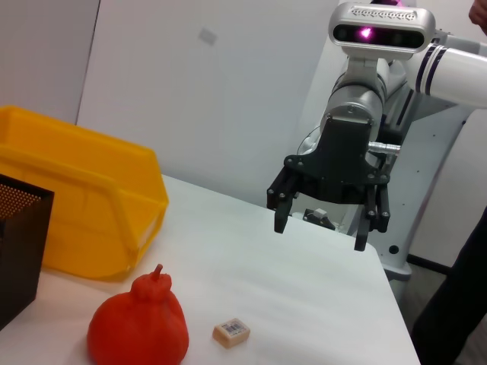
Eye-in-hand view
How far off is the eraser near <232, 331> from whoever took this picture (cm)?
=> About 45.0 centimetres from the camera.
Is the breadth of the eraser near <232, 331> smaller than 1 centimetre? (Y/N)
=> N
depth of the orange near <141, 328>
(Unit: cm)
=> That's 35.7 centimetres.
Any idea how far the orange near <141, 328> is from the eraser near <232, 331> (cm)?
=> I get 12.1 centimetres.
